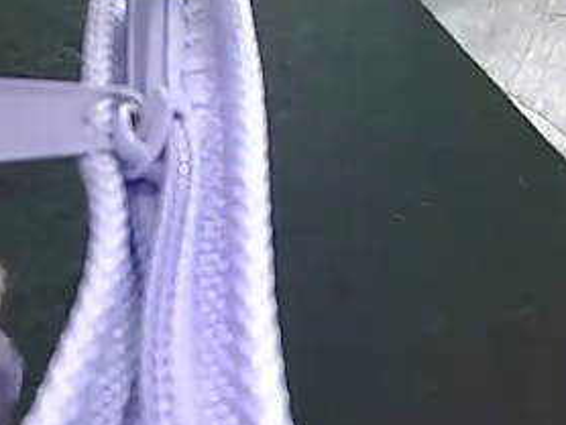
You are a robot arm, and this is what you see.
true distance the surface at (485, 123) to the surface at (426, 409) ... 6 in.
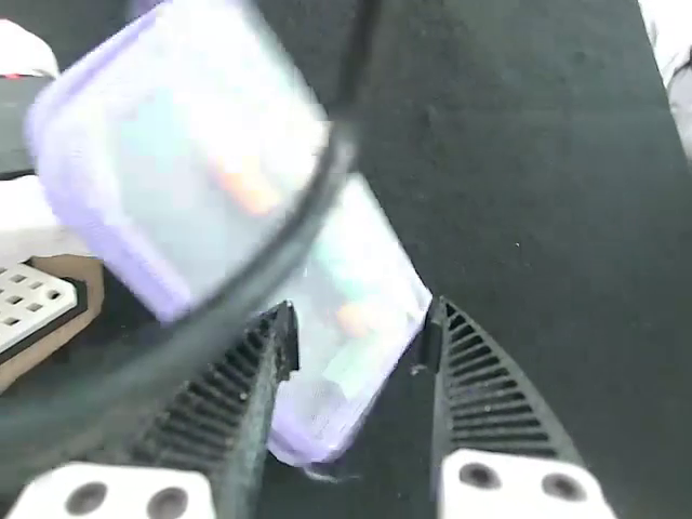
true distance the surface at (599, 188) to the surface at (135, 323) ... 15 in.
